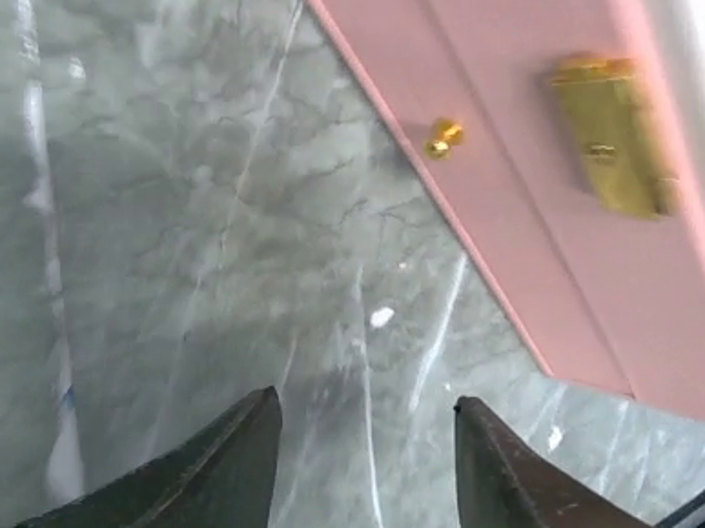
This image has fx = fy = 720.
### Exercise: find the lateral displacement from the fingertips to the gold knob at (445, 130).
Right: 17 millimeters

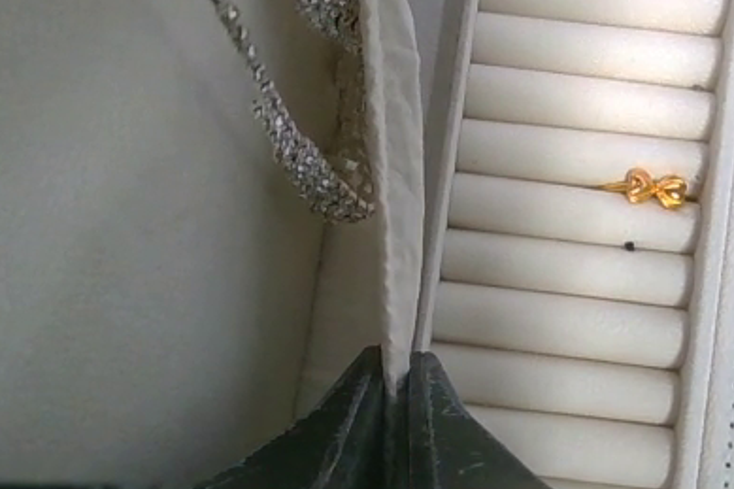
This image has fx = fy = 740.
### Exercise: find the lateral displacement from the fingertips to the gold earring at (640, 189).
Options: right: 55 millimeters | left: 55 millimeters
right: 55 millimeters

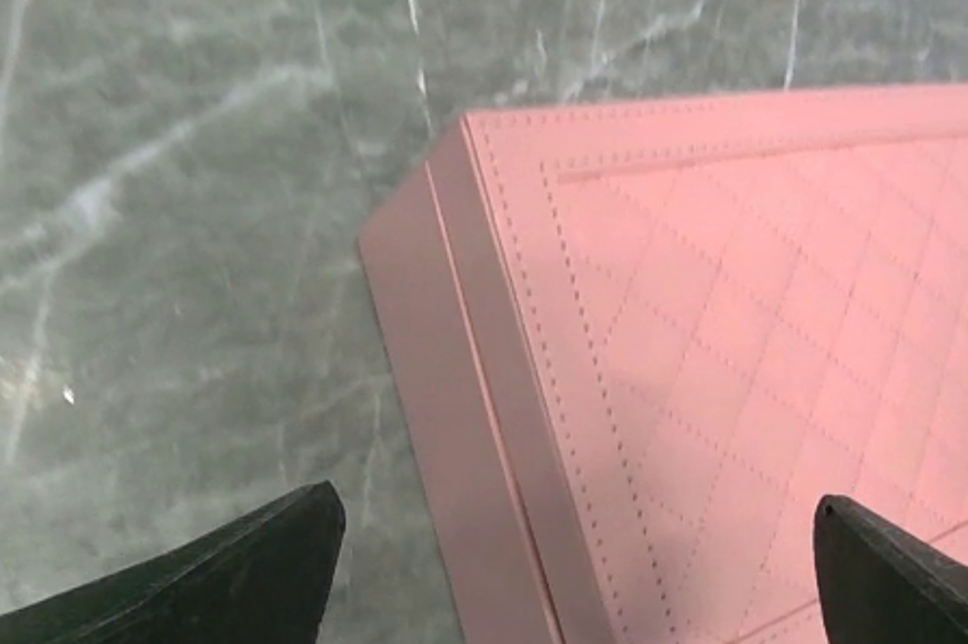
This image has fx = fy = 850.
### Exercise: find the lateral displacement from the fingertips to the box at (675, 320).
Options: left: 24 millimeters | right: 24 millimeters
right: 24 millimeters

